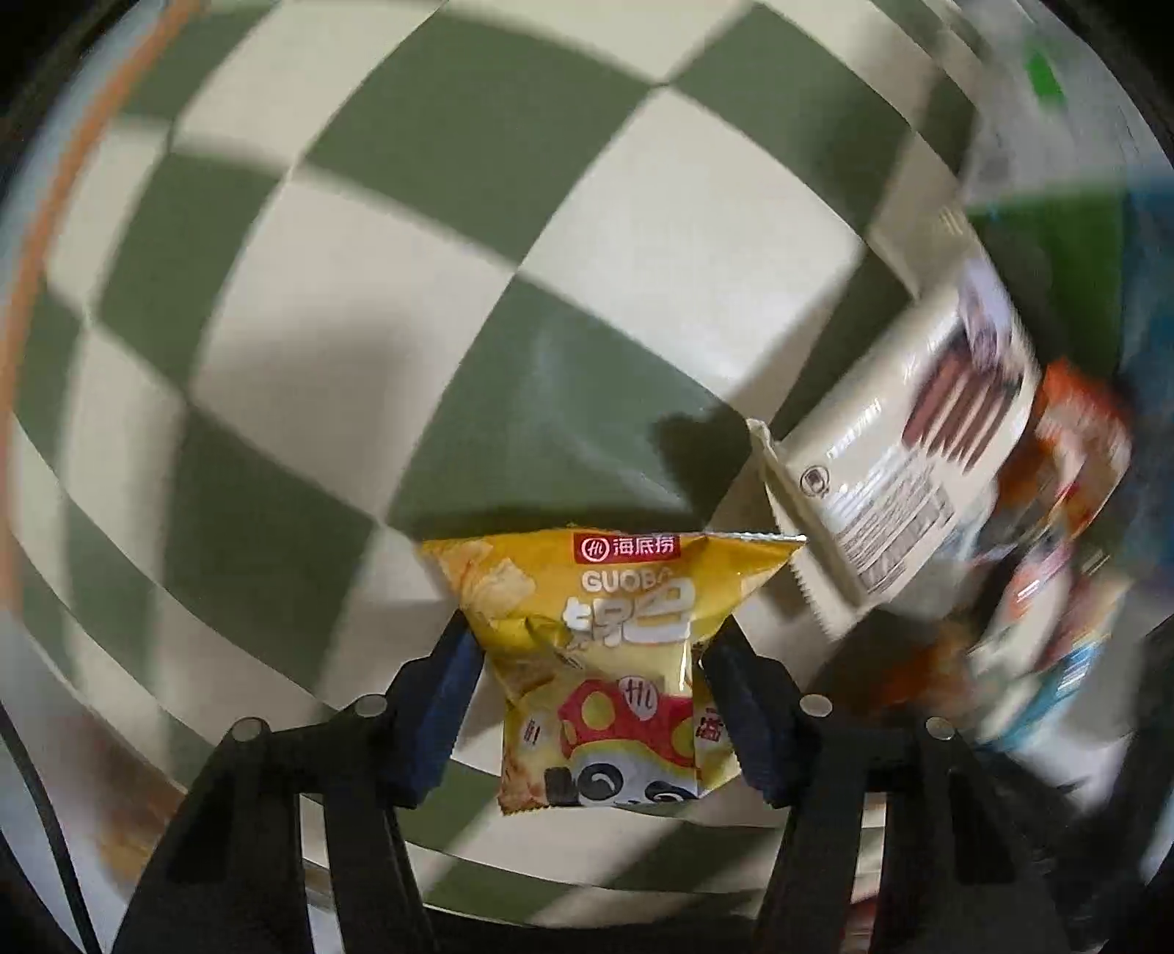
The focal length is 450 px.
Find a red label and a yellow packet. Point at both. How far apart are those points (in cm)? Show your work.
Red label: at (593, 548), depth ≈ 9.0 cm
Yellow packet: at (588, 624), depth ≈ 8.9 cm
Gap in the image plane ≈ 1.5 cm
Depth gap = 9.0 - 8.9 = 0.1 cm
Total distance = sqrt(gap in the image plane^2 + depth gap^2) = sqrt(1.5^2 + 0.1^2) = 1.5 cm
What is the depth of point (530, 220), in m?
0.081
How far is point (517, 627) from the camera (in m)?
0.090
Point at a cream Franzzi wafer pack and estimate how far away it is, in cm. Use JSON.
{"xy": [853, 455], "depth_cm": 10.0}
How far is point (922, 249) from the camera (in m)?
0.092
